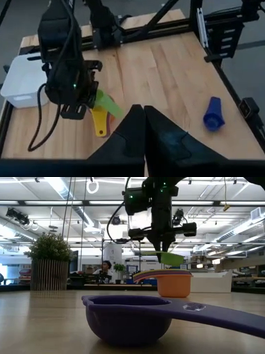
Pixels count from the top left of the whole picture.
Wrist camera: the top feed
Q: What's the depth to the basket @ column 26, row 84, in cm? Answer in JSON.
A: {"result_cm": 74.3}
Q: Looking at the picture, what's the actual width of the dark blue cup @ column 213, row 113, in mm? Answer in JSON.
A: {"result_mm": 51}
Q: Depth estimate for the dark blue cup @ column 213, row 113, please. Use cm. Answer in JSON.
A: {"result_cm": 65.0}
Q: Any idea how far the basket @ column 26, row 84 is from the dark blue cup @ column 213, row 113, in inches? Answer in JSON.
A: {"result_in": 23.5}
